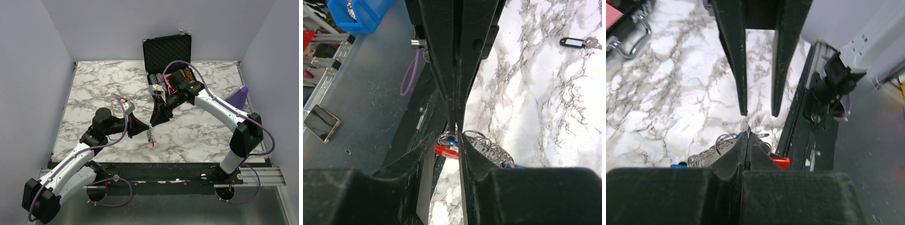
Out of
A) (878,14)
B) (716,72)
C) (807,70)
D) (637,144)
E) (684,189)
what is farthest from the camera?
(807,70)

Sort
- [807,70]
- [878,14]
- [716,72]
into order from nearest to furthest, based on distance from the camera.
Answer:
[878,14]
[716,72]
[807,70]

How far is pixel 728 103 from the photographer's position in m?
0.408

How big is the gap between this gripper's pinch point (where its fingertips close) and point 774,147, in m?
0.262

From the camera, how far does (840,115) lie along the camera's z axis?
54.7 centimetres

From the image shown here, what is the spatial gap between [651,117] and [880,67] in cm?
78.7

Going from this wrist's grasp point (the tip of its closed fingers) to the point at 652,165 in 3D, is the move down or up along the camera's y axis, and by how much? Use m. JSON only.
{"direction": "down", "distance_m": 0.062}

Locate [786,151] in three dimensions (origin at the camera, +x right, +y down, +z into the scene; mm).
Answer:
(67, 82, 413)

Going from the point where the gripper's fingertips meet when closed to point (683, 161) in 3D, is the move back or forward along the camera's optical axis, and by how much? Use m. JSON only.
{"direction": "forward", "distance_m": 0.161}

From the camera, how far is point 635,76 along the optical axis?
0.349 metres

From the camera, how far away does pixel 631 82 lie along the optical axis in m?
0.340

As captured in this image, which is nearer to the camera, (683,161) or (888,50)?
(683,161)

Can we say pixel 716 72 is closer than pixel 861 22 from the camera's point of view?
Yes

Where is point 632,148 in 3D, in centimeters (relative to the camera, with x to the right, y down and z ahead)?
(-19.8, 5.4, 28.9)

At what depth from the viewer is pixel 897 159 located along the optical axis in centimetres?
55.8

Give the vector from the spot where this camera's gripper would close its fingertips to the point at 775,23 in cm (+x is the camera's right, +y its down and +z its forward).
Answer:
(2.2, -9.6, 0.6)

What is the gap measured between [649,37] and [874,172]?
2.139 feet

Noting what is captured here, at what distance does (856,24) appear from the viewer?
0.641 meters

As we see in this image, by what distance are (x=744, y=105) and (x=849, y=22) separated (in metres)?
0.689

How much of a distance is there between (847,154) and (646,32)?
56.9 centimetres

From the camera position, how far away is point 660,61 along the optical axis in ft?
1.272

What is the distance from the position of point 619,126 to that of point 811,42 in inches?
27.76

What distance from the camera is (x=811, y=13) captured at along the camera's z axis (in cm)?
66.0

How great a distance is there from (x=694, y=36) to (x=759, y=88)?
209mm

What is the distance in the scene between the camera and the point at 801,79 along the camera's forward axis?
55.9cm

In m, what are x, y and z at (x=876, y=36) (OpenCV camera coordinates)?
(0.226, -0.147, 0.340)

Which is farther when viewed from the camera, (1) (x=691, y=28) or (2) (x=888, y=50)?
(2) (x=888, y=50)
